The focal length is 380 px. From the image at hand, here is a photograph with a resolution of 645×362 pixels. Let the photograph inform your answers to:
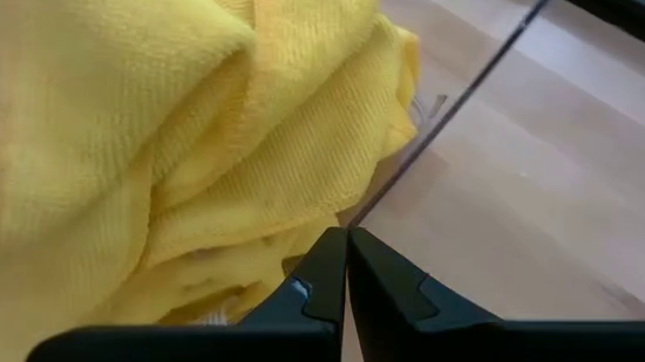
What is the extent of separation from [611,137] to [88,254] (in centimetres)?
25.2

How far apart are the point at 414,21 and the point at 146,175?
196 mm

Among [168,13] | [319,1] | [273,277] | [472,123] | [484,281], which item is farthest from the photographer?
[472,123]

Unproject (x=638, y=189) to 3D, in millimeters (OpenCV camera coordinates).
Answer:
(165, 4, 200)

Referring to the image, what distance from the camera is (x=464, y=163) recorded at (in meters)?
0.209

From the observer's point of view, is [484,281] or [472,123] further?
[472,123]

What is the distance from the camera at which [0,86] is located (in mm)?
100

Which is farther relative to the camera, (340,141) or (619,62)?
(619,62)

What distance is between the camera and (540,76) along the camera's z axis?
0.225 m

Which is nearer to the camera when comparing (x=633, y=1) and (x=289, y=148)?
(x=289, y=148)

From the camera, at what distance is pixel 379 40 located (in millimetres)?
150

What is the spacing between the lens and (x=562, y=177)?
20.4cm

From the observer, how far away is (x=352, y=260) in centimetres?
9.0

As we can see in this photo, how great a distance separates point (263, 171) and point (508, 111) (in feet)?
0.515

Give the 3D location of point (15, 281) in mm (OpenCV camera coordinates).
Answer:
(-89, 29, 108)

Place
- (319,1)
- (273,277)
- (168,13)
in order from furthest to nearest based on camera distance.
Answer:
(273,277)
(319,1)
(168,13)

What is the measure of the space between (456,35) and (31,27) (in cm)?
21.7

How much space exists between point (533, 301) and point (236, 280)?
0.141 meters

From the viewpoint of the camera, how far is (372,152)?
0.473ft

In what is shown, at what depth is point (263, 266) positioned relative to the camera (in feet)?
0.502

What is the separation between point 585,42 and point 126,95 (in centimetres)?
25.6

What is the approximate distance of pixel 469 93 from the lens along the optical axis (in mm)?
224

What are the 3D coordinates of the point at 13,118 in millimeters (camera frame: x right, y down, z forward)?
(-83, -17, 100)
